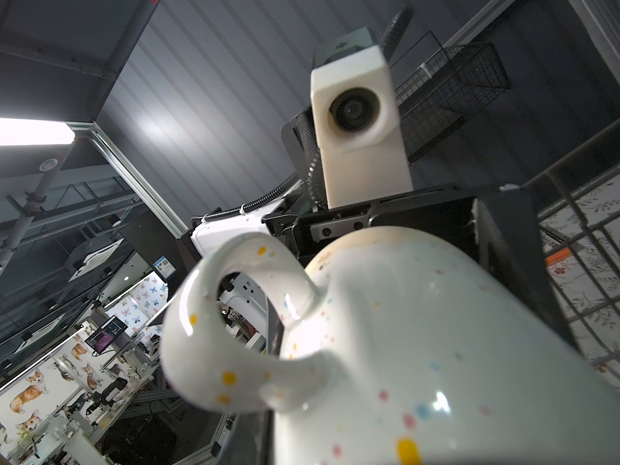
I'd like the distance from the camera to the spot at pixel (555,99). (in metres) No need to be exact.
0.60 metres
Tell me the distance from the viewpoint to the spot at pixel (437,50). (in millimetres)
583 millimetres
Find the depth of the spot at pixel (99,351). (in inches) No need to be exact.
103 inches
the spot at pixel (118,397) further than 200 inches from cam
No
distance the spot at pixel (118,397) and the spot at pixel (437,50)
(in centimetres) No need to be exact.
369 centimetres
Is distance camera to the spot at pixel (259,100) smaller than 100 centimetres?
Yes
